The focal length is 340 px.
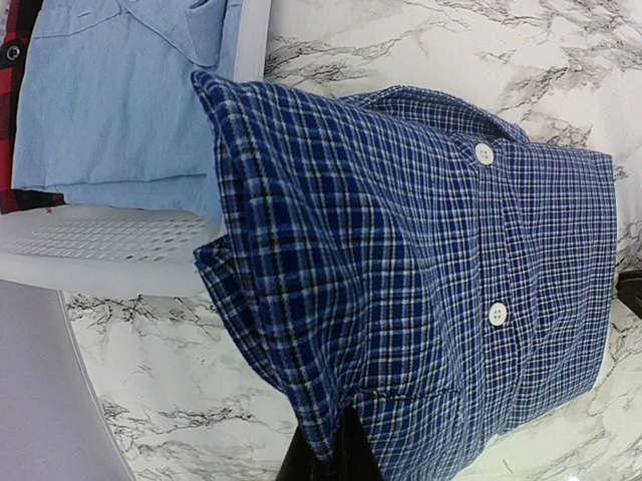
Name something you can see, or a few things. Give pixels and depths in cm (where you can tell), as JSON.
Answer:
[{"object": "red-and-black cloth", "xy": [8, 110]}, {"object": "folded light blue garment", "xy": [109, 100], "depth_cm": 19.4}]

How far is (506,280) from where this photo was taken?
0.17m

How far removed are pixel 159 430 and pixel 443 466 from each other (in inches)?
10.82

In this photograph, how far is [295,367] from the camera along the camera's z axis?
72 mm

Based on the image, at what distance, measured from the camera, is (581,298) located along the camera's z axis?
198 millimetres

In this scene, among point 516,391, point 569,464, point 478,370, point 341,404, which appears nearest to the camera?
point 341,404

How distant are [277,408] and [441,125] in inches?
9.84

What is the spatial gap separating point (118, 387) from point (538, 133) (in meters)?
0.44

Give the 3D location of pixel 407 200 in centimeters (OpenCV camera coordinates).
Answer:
(3.2, -1.9, 13.3)

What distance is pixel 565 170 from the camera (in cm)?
19.1

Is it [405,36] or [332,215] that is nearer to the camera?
[332,215]

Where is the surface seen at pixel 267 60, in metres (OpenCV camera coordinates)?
(-0.046, -0.143, 0.230)

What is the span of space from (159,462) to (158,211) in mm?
272

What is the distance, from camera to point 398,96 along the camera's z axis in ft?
0.61

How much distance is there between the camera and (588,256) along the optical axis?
0.20 m

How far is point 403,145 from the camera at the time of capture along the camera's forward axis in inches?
5.37

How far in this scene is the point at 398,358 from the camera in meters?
0.11

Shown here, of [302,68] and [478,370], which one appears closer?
[478,370]
